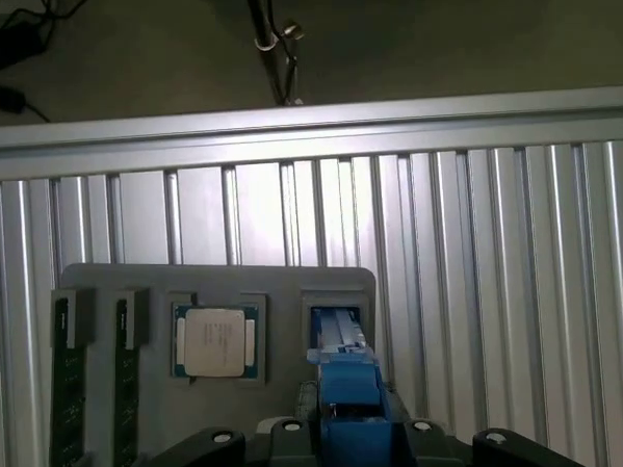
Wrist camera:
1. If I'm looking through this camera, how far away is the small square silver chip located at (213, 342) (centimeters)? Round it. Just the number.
25
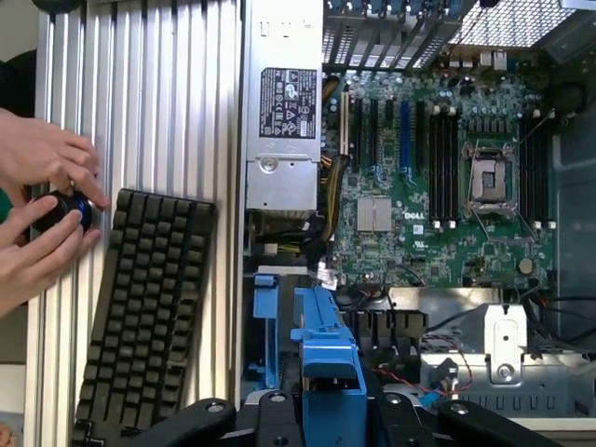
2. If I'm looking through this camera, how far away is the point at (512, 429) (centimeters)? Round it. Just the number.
9
